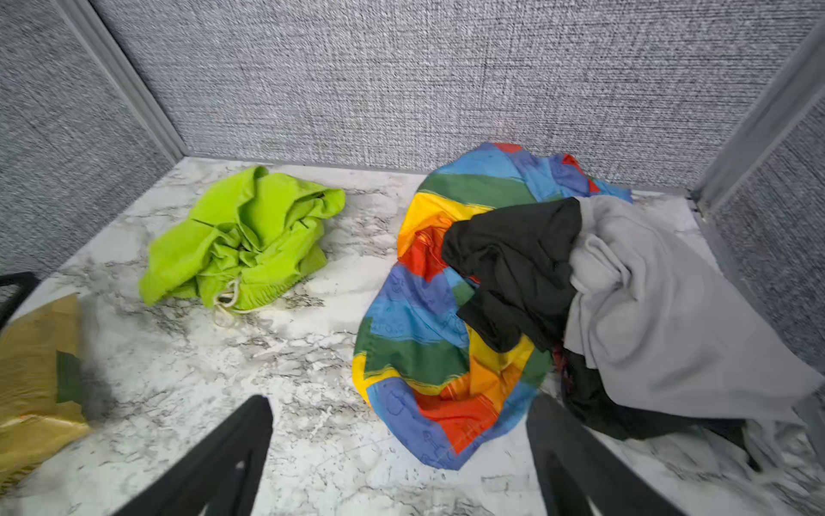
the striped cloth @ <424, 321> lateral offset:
right 33 mm
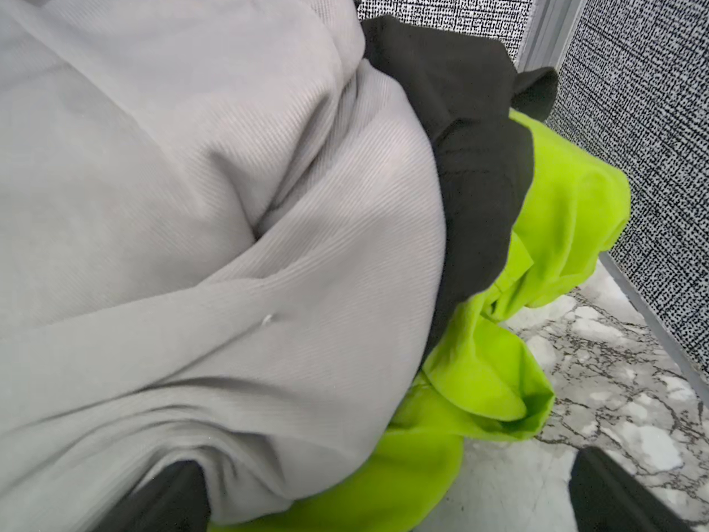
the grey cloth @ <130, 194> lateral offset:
left 58 mm
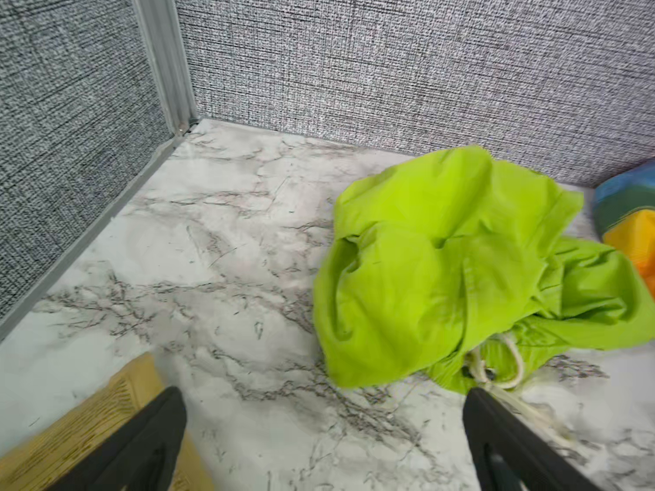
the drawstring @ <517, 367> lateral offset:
right 163 mm
